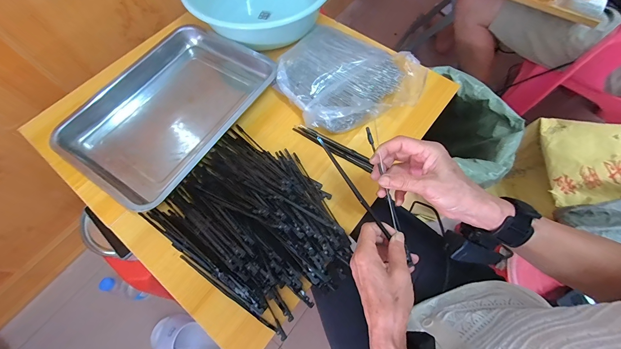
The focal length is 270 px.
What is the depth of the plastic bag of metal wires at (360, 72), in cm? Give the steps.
Edges: (279, 57), (414, 104)
Real span ≈ 26.5 cm
Span in the image = √((414 - 279)² + (104 - 57)²) = 143 px
Distance = focal length × real span / span in the image = 270 × 26.5 / 143 = 50.0 cm
